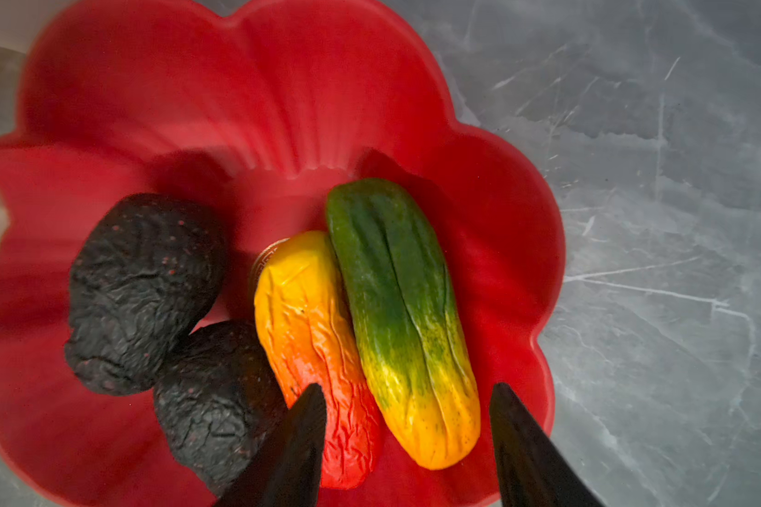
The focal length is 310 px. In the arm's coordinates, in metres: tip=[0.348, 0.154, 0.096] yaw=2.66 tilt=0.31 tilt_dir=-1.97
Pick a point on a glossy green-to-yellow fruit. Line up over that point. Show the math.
Glossy green-to-yellow fruit: pixel (397, 299)
Where the gripper would land: (410, 347)
Error right in the picture ≈ -0.005 m
Error up in the picture ≈ 0.016 m
Picture right, in the arm's axes = (cos(yaw), sin(yaw)) = (cos(2.66), sin(2.66)) = (-0.886, 0.463)
Picture up, in the arm's axes = (-sin(yaw), cos(yaw)) = (-0.463, -0.886)
Move = error right · picture right + error up · picture up = -0.005 · (-0.886, 0.463) + 0.016 · (-0.463, -0.886) = (-0.003, -0.016) m
New position = tip + move = (0.348, 0.154) + (-0.003, -0.016) = (0.345, 0.138) m
Distance to move = √((-0.003)² + (-0.016)²) = 0.016 m
Lined up to begin with (within 0.02 m)? 0.016 < 0.02, so yes
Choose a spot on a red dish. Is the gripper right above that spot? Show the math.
Red dish: pixel (277, 75)
Where the gripper would land: (410, 347)
Error right in the picture ≈ -0.055 m
Error up in the picture ≈ 0.100 m
Picture right, in the arm's axes = (cos(yaw), sin(yaw)) = (cos(2.66), sin(2.66)) = (-0.886, 0.463)
Picture up, in the arm's axes = (-sin(yaw), cos(yaw)) = (-0.463, -0.886)
Move = error right · picture right + error up · picture up = -0.055 · (-0.886, 0.463) + 0.100 · (-0.463, -0.886) = (0.002, -0.114) m
New position = tip + move = (0.348, 0.154) + (0.002, -0.114) = (0.350, 0.040) m
Distance to move = √(0.002² + (-0.114)²) = 0.114 m
Lined up (within 0.02 m)? 0.114 ≥ 0.02, so no
